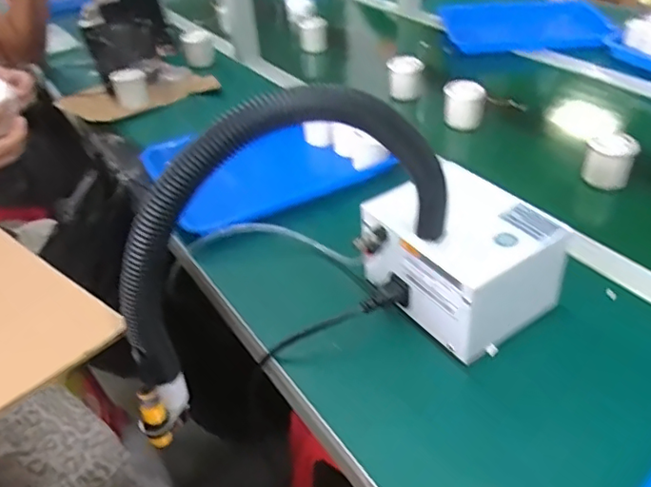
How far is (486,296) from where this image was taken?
505 mm

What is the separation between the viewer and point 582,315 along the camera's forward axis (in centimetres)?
57.4

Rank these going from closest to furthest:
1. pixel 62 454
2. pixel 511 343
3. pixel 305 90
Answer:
pixel 305 90
pixel 511 343
pixel 62 454

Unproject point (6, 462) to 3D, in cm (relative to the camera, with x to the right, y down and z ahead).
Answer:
(-40.7, 27.9, 73.1)

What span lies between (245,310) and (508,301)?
0.378 meters

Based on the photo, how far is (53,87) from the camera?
1.155 meters

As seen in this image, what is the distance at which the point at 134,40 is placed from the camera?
1.057m

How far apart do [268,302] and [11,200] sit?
886mm

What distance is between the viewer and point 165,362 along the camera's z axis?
0.466 meters

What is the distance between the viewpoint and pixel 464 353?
0.539 meters

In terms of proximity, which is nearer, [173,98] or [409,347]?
[409,347]

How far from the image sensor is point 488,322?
53.4 centimetres

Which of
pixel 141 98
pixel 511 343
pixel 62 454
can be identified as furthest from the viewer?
pixel 141 98

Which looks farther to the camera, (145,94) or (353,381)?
(145,94)

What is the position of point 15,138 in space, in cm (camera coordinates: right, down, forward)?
(-37.9, -12.9, 70.1)

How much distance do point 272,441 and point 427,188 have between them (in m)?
0.777

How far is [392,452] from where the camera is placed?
0.548 metres

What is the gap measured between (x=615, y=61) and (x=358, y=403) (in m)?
0.844

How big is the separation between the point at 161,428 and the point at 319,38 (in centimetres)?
93.6

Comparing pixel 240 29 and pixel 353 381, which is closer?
pixel 353 381

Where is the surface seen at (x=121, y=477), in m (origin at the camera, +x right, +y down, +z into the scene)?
(-0.273, 0.312, 0.767)

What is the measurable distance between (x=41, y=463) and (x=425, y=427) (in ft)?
1.664

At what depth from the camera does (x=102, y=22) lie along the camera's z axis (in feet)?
3.877
